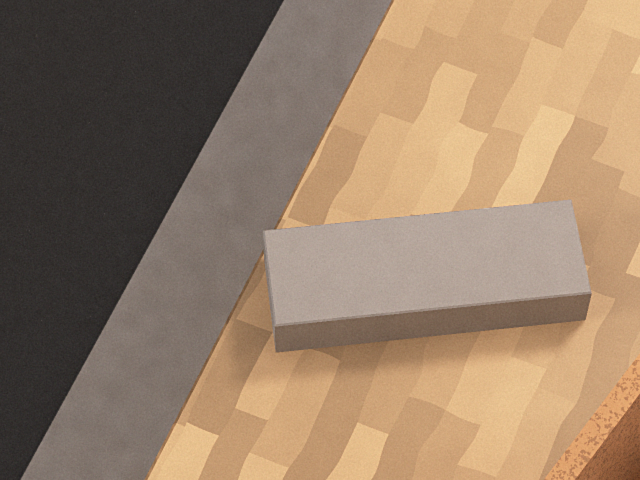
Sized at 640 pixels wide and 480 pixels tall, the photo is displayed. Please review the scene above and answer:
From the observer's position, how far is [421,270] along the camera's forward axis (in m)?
1.091

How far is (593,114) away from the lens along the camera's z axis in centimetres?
117.9

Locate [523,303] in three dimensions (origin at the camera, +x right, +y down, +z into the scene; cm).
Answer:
(10.7, 3.3, 108.5)

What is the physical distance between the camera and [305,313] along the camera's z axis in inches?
42.41

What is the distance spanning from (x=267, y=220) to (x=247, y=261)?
53 millimetres

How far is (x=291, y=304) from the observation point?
1080mm

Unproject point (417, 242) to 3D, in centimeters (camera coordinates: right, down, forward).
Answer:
(5.2, 0.1, 110.0)

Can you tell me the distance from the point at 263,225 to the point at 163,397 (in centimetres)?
21.9

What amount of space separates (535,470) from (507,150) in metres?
0.197

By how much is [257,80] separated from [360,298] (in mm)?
1157

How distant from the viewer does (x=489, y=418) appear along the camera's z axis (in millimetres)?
1080

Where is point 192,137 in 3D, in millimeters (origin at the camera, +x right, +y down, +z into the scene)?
(-131, -105, 2123)

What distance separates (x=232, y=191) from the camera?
84.44 inches

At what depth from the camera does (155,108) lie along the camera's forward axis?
1970 mm

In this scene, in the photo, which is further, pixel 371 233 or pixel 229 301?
pixel 229 301

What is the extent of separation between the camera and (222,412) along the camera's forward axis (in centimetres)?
108.2

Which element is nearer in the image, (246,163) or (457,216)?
(457,216)

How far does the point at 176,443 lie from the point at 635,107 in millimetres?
331

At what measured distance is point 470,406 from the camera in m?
1.084

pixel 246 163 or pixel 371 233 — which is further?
pixel 246 163

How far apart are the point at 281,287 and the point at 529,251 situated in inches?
5.24
